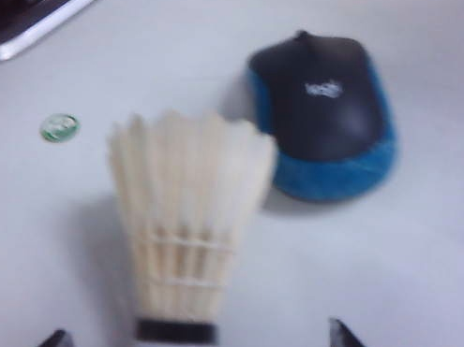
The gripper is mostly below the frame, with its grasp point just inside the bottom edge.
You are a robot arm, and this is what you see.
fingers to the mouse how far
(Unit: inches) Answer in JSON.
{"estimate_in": 4.0}
